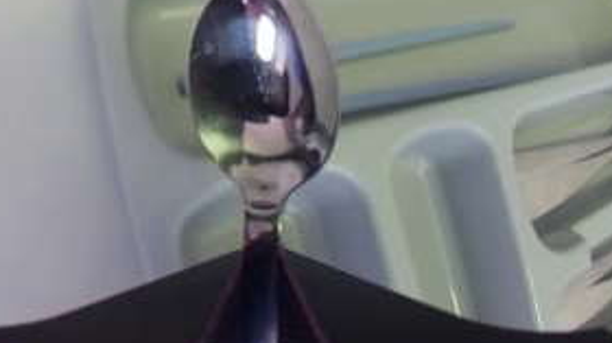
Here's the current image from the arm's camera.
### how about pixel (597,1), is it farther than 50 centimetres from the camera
no

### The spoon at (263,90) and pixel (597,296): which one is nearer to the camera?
the spoon at (263,90)

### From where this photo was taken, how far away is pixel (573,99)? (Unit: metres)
0.185 metres

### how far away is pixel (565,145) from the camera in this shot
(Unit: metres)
0.233 metres

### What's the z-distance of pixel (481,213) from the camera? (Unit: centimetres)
17.1 centimetres

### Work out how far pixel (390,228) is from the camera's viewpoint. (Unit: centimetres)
15.0 centimetres

